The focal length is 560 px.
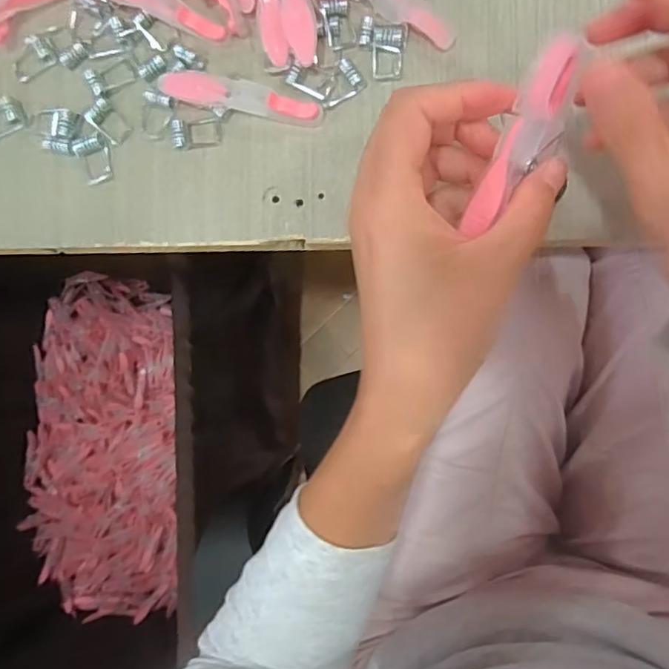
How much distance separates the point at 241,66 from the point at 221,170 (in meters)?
0.052

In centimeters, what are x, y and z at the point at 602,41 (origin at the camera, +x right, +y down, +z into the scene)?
(9.9, -10.8, 19.9)

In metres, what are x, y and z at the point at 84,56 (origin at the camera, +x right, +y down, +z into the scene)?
(-0.124, -0.139, 0.288)

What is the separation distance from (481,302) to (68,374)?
0.980 meters

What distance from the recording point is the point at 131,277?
1.025 meters

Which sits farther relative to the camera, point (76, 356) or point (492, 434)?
point (76, 356)

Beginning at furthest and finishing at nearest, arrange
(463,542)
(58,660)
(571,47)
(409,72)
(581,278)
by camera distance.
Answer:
(58,660)
(463,542)
(581,278)
(409,72)
(571,47)

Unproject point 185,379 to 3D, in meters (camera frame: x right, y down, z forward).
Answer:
(-0.167, 0.051, 0.644)

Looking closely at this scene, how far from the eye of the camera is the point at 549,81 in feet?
0.614

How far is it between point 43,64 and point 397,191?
0.708 feet

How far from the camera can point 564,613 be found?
1.080 ft

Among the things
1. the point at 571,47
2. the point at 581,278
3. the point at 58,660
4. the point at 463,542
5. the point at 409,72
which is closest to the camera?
the point at 571,47

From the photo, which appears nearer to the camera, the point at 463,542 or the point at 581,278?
the point at 581,278

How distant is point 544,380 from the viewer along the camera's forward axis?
0.321 m

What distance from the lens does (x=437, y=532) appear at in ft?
1.223

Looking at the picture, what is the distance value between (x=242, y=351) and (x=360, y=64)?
0.504 meters

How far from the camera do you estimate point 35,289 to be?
1029mm

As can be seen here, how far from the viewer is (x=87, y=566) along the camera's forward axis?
3.197 feet

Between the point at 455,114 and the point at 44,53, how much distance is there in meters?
0.221

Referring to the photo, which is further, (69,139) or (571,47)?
(69,139)

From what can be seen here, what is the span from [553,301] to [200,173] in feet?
0.661

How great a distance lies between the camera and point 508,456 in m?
0.342

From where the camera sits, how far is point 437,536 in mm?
374
